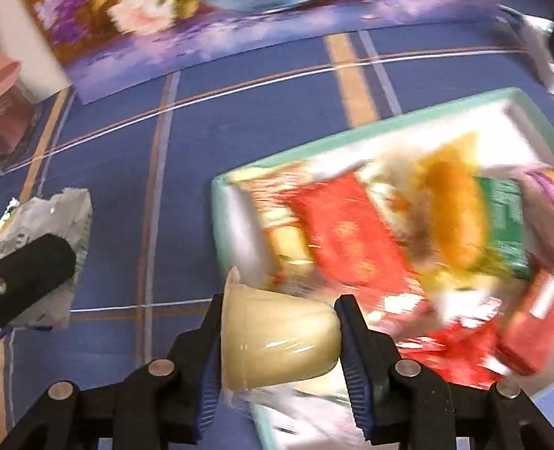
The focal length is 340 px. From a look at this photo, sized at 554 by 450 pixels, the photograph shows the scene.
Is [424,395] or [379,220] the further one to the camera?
[379,220]

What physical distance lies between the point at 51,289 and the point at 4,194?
45.6 cm

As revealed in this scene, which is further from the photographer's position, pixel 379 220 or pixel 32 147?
pixel 32 147

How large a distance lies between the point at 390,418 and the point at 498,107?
0.309 meters

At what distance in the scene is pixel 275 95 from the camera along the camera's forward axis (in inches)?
13.25

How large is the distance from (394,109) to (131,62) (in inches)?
12.86

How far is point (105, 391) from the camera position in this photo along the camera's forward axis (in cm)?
6.8

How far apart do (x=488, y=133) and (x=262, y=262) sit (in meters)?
0.231

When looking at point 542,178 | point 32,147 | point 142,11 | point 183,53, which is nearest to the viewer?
point 542,178

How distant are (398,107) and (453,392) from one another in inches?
11.15

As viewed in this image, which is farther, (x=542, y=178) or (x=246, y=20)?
(x=246, y=20)

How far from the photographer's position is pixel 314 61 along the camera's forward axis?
346 mm

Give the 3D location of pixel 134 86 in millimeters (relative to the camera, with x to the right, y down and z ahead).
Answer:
(-194, -186, 409)

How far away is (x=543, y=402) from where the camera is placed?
6.59 inches

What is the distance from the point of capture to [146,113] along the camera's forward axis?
377 mm

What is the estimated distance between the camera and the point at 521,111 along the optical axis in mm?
246

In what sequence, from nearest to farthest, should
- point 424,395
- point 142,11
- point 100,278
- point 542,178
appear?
point 424,395 < point 542,178 < point 100,278 < point 142,11

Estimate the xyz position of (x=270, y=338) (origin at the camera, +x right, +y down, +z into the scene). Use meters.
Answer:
(-0.002, 0.035, 0.102)

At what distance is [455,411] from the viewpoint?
63mm

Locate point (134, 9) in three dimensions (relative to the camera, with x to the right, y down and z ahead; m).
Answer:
(-0.170, -0.252, 0.319)

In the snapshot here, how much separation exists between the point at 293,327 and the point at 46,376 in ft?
1.023

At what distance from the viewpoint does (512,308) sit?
19.3 centimetres

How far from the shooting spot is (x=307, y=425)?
0.206 meters
